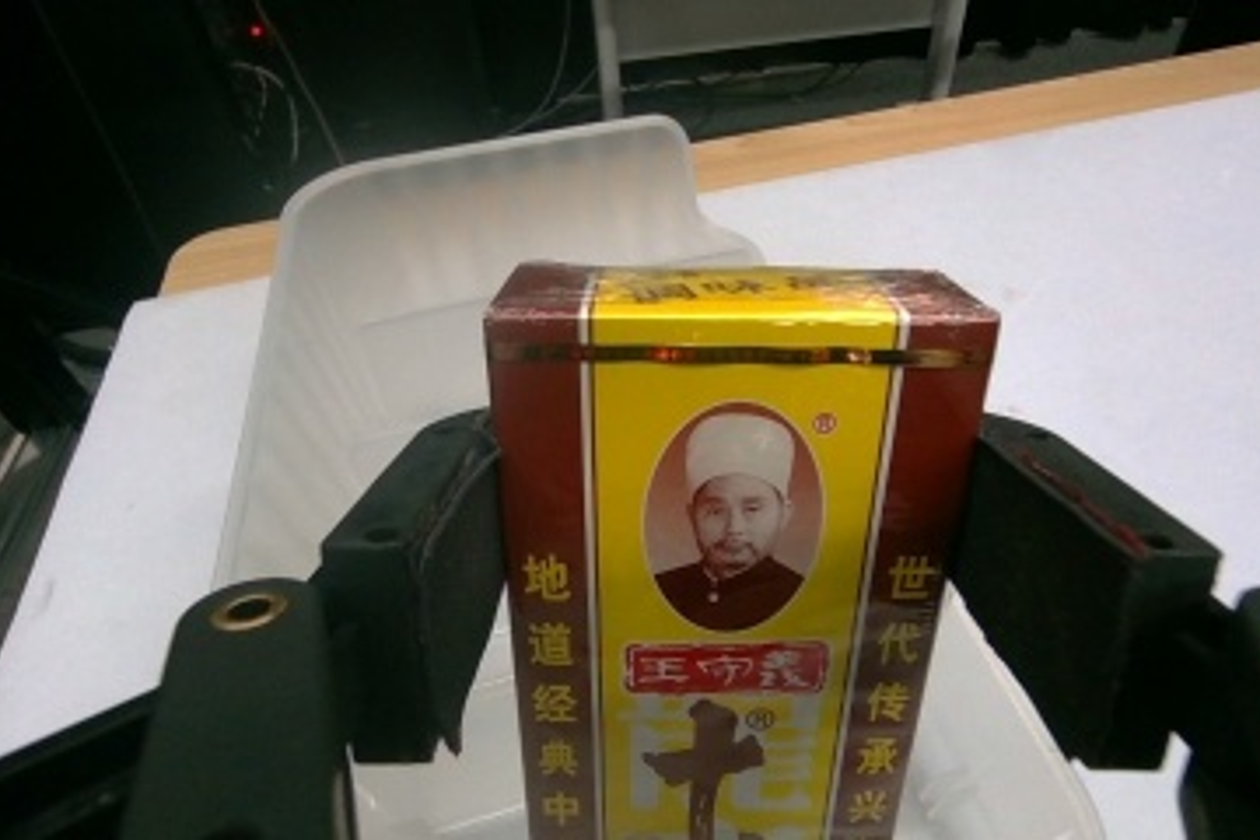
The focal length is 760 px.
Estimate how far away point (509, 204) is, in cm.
25.0
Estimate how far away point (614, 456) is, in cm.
8.8
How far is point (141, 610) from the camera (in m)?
0.235
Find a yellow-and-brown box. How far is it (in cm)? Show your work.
Location: (740, 407)
Endpoints: (509, 551), (946, 551)
Apparent size = 946 - 509 = 437 px
True size ≈ 5.3 cm
Depth = focal length · true size / apparent size = 760 · 5.3 / 437 = 9.2 cm
